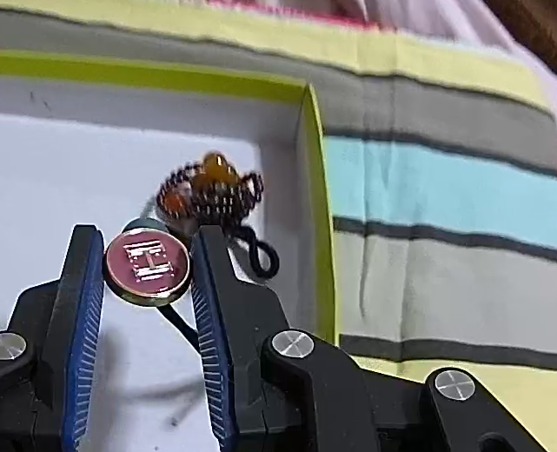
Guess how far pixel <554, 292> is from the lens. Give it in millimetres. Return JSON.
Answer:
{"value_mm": 198}
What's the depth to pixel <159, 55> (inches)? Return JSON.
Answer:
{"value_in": 10.2}
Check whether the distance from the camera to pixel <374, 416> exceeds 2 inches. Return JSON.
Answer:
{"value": true}
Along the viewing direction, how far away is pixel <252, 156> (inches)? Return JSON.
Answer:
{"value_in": 8.8}
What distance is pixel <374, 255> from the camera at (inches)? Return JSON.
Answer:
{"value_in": 7.9}
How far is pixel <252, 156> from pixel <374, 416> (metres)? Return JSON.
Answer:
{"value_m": 0.159}
